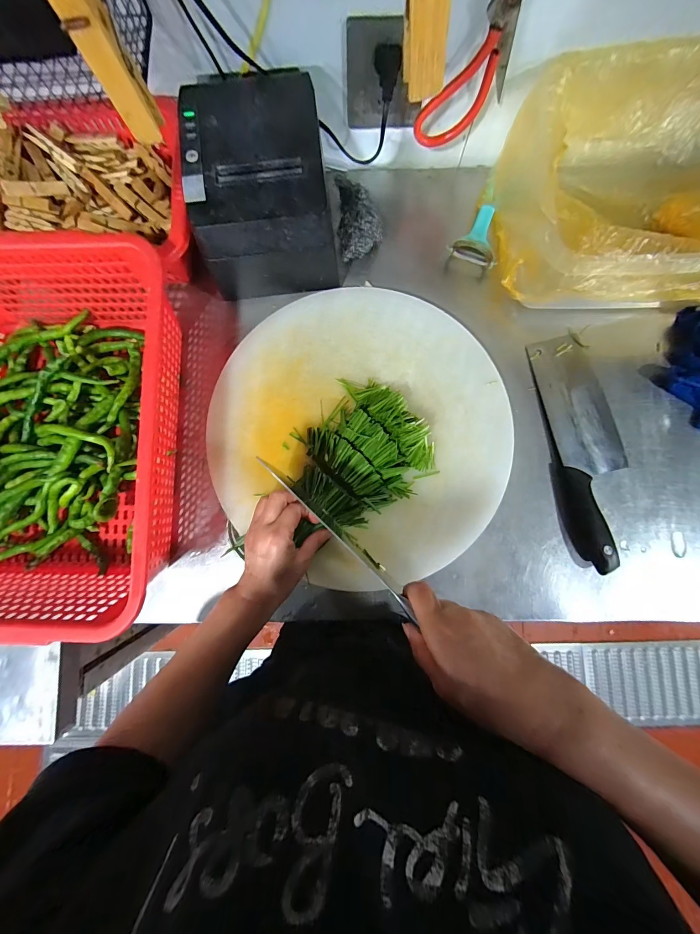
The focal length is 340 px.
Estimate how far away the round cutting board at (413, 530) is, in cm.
41.5
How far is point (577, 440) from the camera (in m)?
0.40
